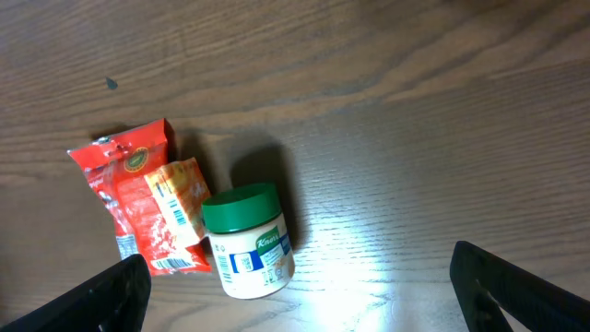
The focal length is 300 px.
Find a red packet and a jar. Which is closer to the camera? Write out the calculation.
Red packet: pixel (122, 157), depth ≈ 30.8 cm
Jar: pixel (242, 212), depth ≈ 23.1 cm
Depths: 23.1 < 30.8
Closer to the camera: jar
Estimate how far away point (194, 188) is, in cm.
27.9
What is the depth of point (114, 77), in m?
0.312
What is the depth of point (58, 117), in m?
0.344
